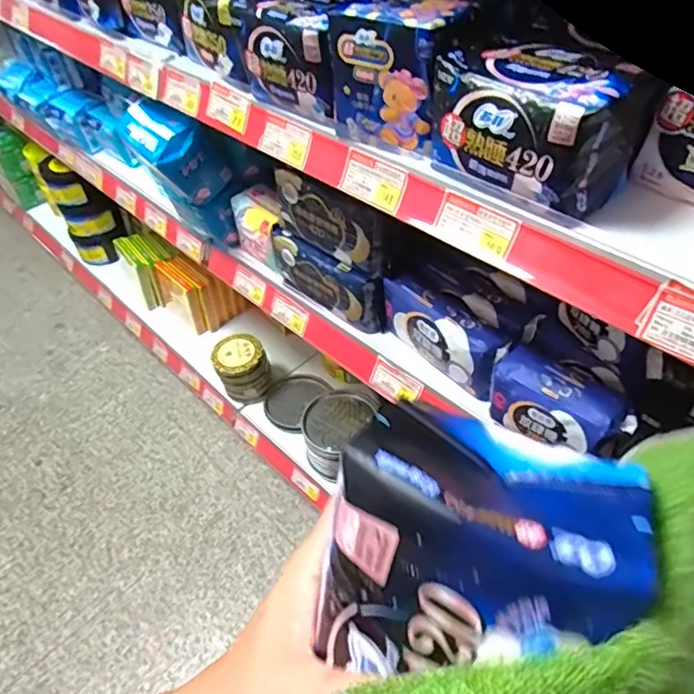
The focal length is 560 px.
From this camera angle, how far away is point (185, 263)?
131.5 centimetres

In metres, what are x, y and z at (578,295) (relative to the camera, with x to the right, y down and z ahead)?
(0.226, -0.051, 0.549)

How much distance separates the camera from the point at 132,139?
2.499 ft

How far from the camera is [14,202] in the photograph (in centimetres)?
178.6

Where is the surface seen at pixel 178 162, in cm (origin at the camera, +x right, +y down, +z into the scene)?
(-22.5, -24.6, 75.1)

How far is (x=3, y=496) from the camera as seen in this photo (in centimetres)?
117.0

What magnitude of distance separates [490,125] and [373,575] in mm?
346

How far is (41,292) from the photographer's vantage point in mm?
1633

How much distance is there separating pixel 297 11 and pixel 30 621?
41.34 inches

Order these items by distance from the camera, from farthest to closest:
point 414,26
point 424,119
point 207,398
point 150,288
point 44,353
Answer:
point 44,353, point 150,288, point 207,398, point 424,119, point 414,26

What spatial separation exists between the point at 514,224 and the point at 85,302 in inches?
53.98

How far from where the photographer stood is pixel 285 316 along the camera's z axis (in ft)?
2.642

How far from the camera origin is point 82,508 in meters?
1.134

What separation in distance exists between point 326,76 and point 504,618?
1.573 ft

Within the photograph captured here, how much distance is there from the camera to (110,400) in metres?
1.338

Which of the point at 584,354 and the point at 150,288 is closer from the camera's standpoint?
the point at 584,354

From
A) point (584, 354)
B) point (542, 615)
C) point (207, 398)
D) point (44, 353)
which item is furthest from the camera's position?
point (44, 353)

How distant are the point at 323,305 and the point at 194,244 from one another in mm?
289

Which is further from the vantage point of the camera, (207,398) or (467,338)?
(207,398)

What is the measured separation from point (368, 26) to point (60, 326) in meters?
1.353

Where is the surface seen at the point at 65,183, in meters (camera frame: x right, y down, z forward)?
(-0.691, -0.401, 1.381)

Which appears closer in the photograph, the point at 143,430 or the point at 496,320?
the point at 496,320

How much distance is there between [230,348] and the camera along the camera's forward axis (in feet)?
3.665
